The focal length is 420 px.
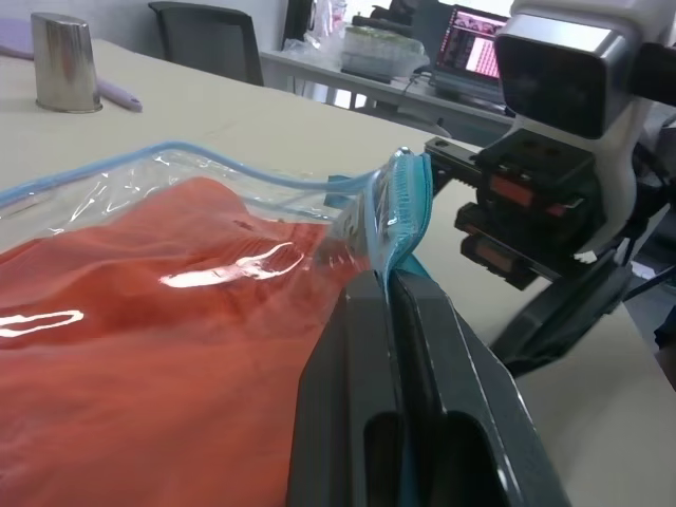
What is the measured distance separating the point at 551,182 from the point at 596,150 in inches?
0.86

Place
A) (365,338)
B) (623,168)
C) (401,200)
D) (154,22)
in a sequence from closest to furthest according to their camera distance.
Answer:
(365,338) < (401,200) < (623,168) < (154,22)

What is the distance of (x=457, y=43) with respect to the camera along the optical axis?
1.08m

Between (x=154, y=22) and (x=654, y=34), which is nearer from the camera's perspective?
(x=654, y=34)

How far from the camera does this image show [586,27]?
0.13m

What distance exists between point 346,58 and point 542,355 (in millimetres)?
1149

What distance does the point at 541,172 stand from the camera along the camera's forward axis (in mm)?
159

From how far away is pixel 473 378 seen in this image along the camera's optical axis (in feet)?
0.20

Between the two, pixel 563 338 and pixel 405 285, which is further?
pixel 563 338

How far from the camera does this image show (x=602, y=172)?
0.16 meters

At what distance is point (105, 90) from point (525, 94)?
1.694 feet

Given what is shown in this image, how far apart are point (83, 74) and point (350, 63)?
81.5cm

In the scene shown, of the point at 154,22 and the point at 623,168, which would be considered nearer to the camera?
the point at 623,168

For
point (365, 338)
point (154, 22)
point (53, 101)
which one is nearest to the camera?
point (365, 338)

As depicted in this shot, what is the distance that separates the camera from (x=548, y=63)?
0.449 ft

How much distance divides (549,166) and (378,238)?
93mm

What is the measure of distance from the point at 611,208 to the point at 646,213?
29 mm

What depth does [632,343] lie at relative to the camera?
305 millimetres

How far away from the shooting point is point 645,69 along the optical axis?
0.427ft

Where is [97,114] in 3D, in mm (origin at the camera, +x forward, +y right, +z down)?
(463, -267, -157)

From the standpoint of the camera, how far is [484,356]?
0.214 ft

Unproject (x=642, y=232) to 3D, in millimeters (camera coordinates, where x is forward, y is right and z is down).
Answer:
(185, 137, -10)

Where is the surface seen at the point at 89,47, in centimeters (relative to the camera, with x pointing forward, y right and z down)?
(46.5, -27.8, -23.4)
